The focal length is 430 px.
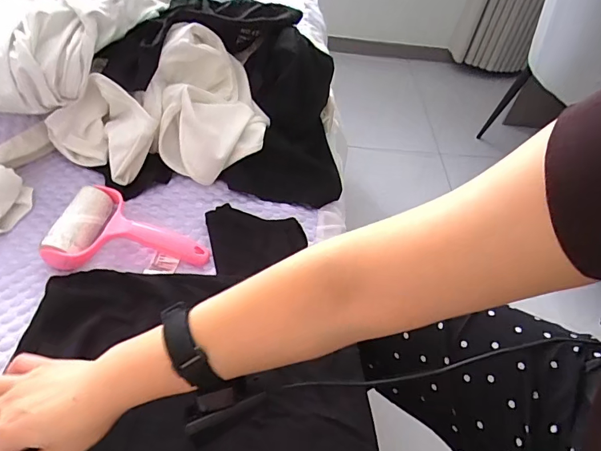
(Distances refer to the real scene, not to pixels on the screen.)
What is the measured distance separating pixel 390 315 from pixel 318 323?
54mm

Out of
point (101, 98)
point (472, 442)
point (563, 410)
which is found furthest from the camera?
point (101, 98)

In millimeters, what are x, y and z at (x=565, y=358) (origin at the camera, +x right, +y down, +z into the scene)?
(279, 140, 439)

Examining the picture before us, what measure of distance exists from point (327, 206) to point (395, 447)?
58.5 centimetres

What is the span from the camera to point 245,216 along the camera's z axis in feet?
1.97

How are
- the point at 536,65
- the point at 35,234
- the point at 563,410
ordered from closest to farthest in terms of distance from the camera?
the point at 563,410 < the point at 35,234 < the point at 536,65

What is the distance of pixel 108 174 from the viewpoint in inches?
25.13

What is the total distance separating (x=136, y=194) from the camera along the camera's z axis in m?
0.64

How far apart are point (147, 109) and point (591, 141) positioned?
0.59 m

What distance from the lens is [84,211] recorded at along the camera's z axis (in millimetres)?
557

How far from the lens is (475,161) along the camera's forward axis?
1666 mm

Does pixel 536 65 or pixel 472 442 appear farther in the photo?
pixel 536 65

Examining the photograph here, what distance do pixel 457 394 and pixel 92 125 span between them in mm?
633

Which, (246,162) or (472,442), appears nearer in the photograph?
(472,442)

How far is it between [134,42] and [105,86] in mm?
78

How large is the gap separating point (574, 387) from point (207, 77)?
623 millimetres

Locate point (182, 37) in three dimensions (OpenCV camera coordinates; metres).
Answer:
(-0.174, -0.276, 0.640)

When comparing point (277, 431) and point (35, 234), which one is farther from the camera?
point (35, 234)

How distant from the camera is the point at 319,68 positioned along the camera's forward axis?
69.5cm

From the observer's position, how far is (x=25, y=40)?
58.9cm

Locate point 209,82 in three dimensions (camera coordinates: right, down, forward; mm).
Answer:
(-141, -221, 668)

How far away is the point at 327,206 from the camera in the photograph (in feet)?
2.17

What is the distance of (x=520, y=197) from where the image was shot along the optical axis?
0.23 meters
